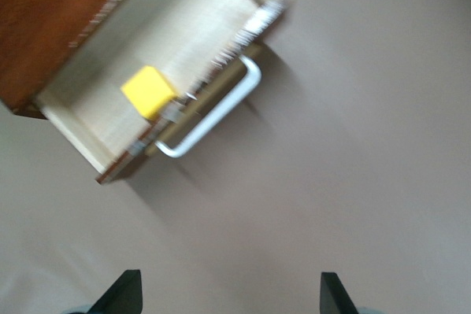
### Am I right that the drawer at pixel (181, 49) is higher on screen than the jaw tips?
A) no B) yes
B)

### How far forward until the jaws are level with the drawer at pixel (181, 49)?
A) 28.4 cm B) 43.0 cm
A)

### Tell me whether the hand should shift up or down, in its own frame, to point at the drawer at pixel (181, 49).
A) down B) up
B)

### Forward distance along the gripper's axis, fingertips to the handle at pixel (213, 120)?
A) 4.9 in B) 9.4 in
B)

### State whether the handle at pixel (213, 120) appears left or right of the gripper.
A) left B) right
A)

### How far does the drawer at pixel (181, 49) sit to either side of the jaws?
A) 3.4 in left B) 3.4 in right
A)

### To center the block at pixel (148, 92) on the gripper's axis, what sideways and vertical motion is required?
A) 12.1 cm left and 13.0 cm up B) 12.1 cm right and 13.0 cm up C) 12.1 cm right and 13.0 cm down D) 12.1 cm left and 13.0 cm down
A)

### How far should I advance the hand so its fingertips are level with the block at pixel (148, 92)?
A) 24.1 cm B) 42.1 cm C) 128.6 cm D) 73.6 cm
A)

